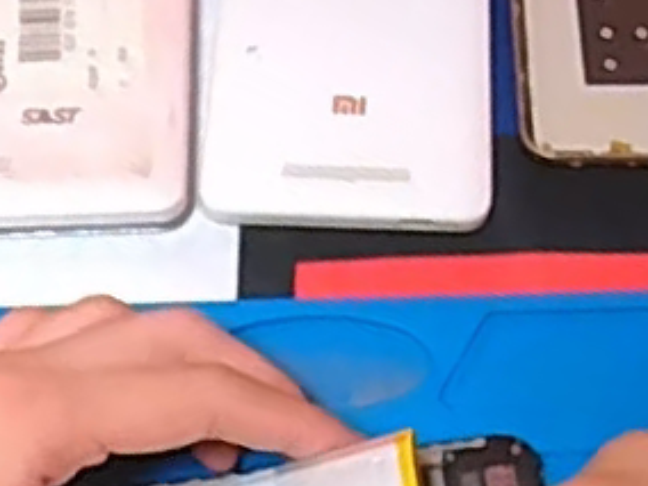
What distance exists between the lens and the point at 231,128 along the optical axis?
1.126 ft

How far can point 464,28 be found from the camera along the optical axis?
364 millimetres

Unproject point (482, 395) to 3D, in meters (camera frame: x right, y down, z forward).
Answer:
(0.038, 0.037, 0.313)

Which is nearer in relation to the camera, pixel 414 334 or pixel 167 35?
pixel 414 334

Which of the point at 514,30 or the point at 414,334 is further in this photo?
the point at 514,30

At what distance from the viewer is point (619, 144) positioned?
0.348m

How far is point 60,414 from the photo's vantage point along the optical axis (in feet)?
0.822

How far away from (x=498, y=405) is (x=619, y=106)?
96mm

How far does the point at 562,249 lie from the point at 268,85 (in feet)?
0.294

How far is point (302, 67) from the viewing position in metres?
0.354

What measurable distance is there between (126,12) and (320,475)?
151 mm

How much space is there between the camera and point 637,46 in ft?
1.194

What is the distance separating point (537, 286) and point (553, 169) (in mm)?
36

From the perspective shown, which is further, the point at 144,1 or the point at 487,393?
the point at 144,1

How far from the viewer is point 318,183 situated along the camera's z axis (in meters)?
0.338

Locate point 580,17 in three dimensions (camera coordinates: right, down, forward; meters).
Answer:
(0.073, -0.065, 0.369)

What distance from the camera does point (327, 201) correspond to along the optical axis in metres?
0.337

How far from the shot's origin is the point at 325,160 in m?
0.339

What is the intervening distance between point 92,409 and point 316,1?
15.6 centimetres

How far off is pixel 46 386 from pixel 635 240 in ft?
0.522

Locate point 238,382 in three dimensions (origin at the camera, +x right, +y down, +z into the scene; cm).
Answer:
(-1.8, 2.9, 27.2)
